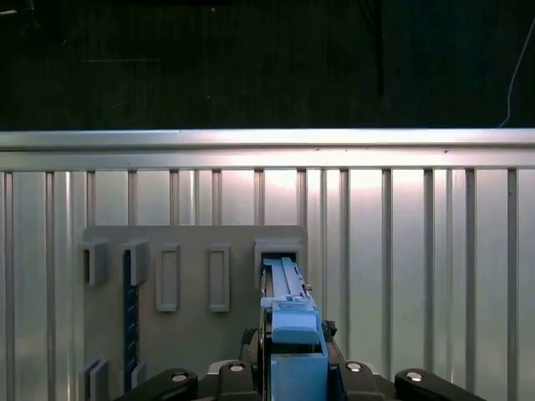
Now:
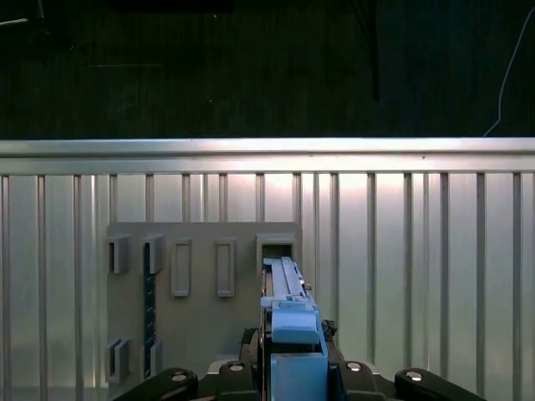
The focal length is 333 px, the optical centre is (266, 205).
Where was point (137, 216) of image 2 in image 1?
[118, 219]
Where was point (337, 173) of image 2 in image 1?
[347, 169]
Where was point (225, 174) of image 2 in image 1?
[219, 170]
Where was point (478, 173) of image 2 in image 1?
[509, 169]
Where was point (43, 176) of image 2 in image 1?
[10, 173]
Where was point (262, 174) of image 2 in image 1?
[261, 170]
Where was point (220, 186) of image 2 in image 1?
[213, 185]
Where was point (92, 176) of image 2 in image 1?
[67, 173]
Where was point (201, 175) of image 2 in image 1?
[191, 172]
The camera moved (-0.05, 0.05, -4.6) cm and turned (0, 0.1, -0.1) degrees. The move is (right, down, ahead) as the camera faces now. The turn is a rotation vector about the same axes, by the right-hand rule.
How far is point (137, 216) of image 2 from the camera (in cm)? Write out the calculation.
Same point in image 1: (118, 219)
Lens distortion: small
Without the rotation = (118, 219) rotated by (0, -0.1, 0.1) degrees = (117, 219)
Parallax in x = 117 - 137 = -20 px
Pixels from centre = 117 - 266 = -149 px
Depth = (focal length * move right - pixels from centre * move ahead) / parallax = (333 * (-0.05) - (-149) * (-4.6)) / (-20) = (-16.65 - 685.4) / (-20) = -702.05 / (-20) = 35.1 cm
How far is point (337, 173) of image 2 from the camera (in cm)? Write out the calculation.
Same point in image 1: (347, 169)
Lens distortion: small
Without the rotation = (347, 169) rotated by (0, -0.1, 0.1) degrees = (346, 169)
Parallax in x = 346 - 337 = 9 px, too small to triangulate
Depth ~ 35.8 cm
